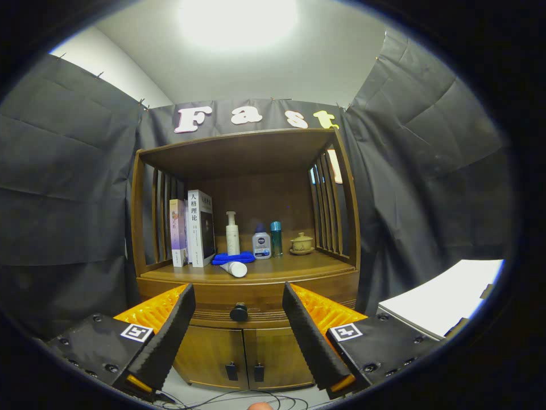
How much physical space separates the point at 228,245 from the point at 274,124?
1064mm

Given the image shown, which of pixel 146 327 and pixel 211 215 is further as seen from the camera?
pixel 211 215

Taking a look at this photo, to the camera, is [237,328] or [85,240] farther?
[85,240]

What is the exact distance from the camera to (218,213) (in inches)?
28.56

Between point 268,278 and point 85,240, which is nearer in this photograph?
point 268,278

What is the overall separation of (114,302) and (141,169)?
33.44 inches

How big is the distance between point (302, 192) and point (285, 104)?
104.6cm

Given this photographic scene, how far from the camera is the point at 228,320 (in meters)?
0.326

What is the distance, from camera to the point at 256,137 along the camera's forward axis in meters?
0.475

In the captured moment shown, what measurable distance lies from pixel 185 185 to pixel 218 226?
246 mm

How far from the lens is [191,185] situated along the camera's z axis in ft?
2.435

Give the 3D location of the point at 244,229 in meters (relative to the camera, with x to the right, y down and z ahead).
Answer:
(-0.111, 0.111, 0.719)

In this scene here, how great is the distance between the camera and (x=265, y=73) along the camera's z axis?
1498mm

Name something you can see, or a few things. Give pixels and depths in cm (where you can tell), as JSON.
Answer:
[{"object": "pump bottle", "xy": [232, 233], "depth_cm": 62.0}, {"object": "countertop", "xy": [295, 266], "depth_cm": 47.5}, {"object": "squat bottle", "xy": [261, 244], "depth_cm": 60.6}, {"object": "wooden cabinet", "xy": [244, 347]}, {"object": "lidded cup", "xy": [301, 243], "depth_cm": 62.3}, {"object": "roof", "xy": [238, 149], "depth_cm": 53.0}]

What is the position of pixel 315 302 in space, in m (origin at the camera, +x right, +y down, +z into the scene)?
(0.032, 0.074, 0.108)

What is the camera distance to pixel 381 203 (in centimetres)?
107.2

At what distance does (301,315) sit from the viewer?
0.094m

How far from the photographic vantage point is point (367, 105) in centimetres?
113.4
